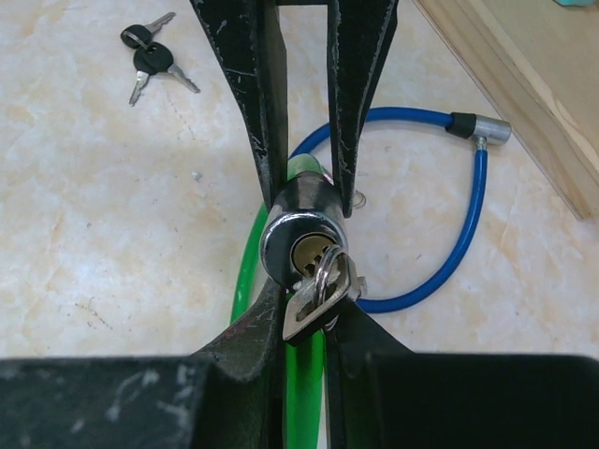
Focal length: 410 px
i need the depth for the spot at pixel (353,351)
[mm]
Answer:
78
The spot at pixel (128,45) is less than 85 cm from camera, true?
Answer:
Yes.
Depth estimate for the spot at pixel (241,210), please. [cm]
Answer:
34.3
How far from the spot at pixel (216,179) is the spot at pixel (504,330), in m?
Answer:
0.293
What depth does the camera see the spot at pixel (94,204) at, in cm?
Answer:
32.3
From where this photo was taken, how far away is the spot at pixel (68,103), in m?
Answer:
0.337
